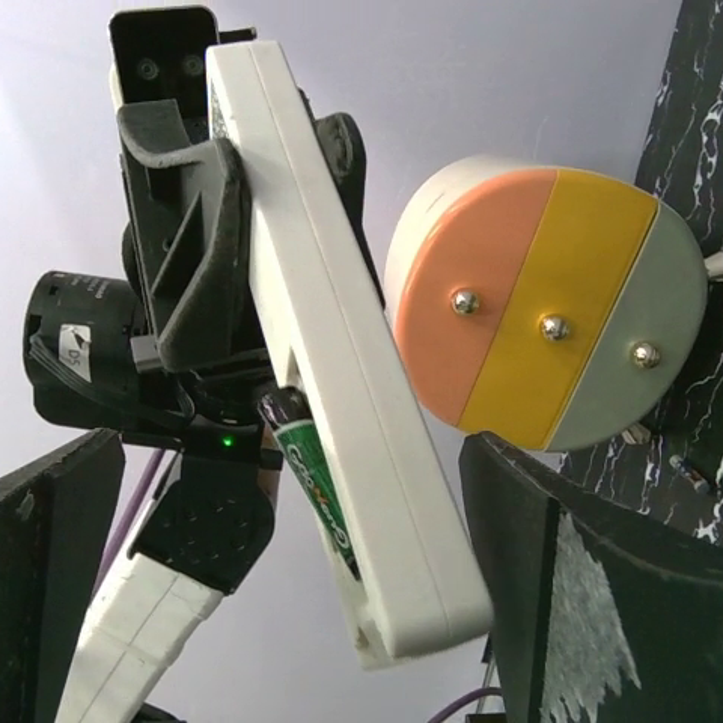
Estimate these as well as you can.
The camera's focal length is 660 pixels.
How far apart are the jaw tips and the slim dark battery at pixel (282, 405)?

Distance from the claw tips to the slim dark battery at pixel (282, 405) is estimated at 0.015 m.

